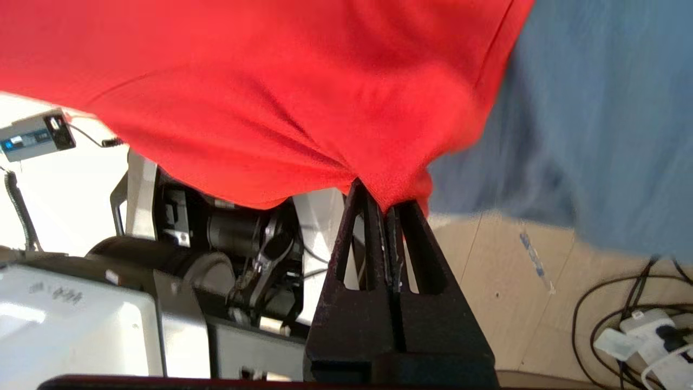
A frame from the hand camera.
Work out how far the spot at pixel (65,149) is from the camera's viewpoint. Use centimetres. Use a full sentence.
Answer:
The camera sees the spot at pixel (65,149) at a depth of 98.8 centimetres.
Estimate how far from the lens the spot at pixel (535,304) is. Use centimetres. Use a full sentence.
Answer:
The distance from the camera to the spot at pixel (535,304) is 88.4 centimetres.
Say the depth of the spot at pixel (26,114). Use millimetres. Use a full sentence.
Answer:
The camera is separated from the spot at pixel (26,114) by 1006 millimetres.
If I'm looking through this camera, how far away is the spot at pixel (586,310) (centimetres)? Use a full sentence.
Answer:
The spot at pixel (586,310) lies at roughly 85.6 centimetres from the camera.
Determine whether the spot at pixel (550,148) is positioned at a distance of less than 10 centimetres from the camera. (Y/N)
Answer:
N
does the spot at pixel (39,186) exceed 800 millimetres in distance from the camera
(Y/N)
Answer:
Y
